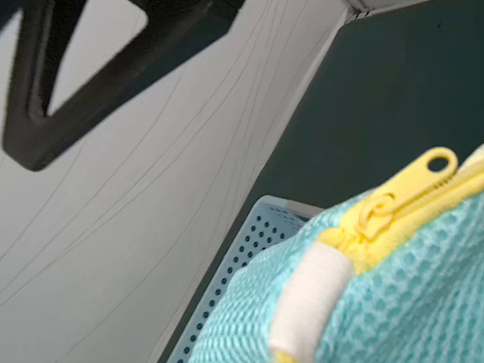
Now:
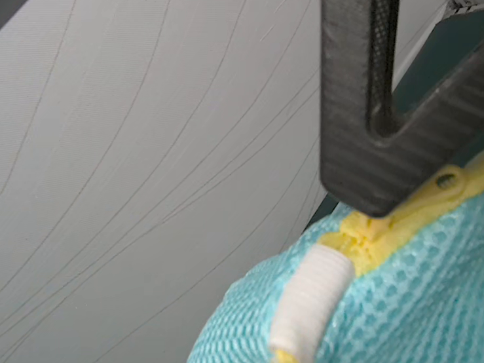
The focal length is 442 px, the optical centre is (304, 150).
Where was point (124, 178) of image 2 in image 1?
[13, 210]
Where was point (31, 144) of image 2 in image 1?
out of view
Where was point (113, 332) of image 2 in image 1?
out of view
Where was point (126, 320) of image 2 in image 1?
out of view
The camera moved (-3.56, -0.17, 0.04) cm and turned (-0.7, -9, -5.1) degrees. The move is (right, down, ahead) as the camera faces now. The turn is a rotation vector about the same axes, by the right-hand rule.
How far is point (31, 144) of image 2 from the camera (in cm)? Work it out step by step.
In image 1: out of view, so can't triangulate
Depth ~ 58.4 cm
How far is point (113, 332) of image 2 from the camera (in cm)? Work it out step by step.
In image 1: out of view, so can't triangulate
Depth ~ 65.9 cm
